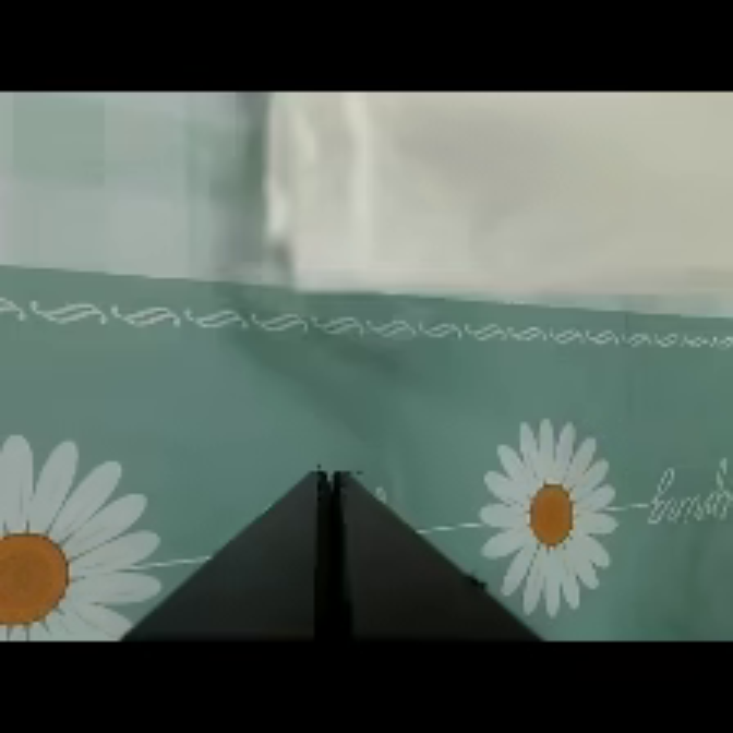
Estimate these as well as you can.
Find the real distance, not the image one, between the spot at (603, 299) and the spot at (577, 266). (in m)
0.031 m

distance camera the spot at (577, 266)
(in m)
0.516 m

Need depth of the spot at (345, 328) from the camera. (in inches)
16.5 in

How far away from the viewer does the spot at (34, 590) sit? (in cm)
32.8 cm

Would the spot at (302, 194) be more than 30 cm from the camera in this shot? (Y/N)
Y

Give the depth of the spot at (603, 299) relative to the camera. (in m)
0.527 m

